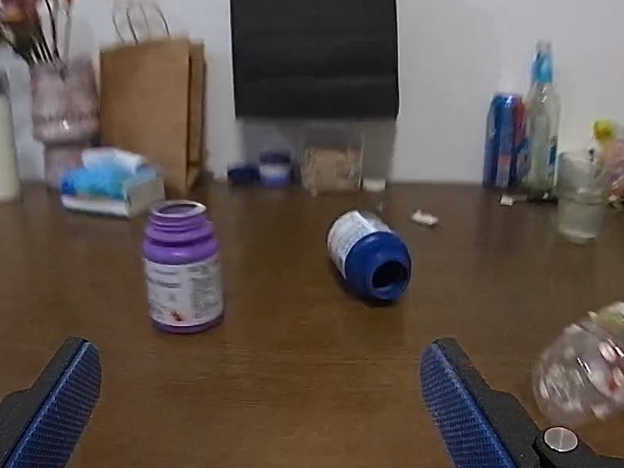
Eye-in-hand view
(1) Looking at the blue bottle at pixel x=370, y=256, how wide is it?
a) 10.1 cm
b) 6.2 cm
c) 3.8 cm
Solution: b
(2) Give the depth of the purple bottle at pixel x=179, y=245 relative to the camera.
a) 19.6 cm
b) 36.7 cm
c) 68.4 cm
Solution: b
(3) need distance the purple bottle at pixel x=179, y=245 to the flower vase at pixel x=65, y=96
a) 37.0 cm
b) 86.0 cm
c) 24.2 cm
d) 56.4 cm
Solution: d
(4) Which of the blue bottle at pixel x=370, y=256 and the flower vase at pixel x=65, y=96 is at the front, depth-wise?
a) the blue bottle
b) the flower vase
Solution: a
